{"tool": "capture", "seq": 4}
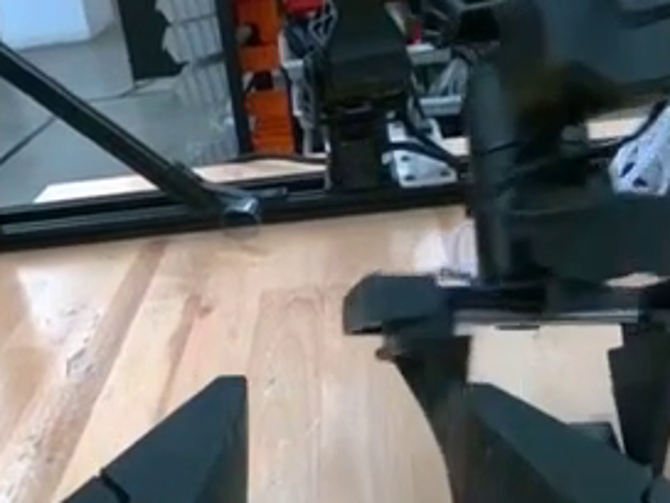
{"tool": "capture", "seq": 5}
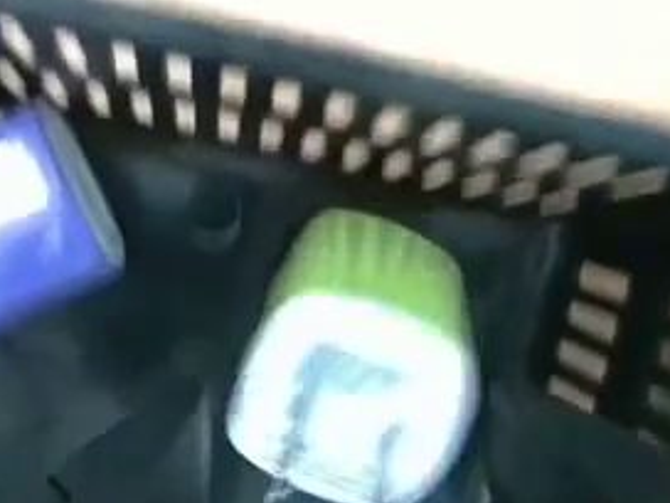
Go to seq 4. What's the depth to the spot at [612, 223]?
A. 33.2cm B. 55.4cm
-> A
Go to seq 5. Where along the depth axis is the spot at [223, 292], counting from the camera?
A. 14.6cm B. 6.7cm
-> A
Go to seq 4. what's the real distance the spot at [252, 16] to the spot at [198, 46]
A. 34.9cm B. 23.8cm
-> B
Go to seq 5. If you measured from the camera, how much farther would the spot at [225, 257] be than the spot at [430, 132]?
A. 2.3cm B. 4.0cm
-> B
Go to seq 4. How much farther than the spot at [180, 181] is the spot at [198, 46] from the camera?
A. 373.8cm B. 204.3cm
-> B
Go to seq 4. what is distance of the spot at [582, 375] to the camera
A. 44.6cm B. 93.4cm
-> A
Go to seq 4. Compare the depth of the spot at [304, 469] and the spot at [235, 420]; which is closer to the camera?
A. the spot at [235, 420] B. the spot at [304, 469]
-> A
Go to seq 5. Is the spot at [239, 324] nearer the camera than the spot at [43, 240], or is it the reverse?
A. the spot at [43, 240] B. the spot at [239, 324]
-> A
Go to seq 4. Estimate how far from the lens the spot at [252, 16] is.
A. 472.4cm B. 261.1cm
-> B
